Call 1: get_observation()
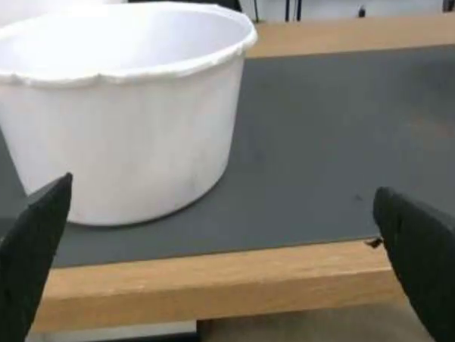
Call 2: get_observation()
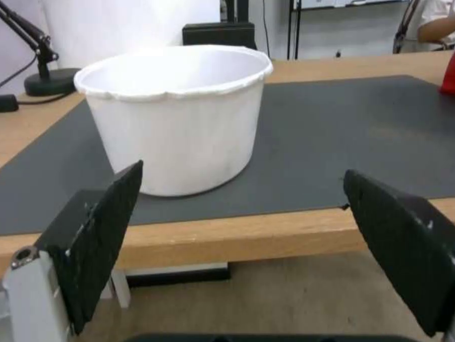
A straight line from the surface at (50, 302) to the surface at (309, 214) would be 223 mm long.
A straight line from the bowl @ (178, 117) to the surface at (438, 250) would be 188 mm long.
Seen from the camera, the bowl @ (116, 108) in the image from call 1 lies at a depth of 221 mm.
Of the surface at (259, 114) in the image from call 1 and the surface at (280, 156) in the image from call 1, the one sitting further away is the surface at (259, 114) in the image from call 1.
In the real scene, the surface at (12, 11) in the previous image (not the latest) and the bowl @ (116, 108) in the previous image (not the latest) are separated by 691 mm, point to point.
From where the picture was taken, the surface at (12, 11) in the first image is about 748 mm away.
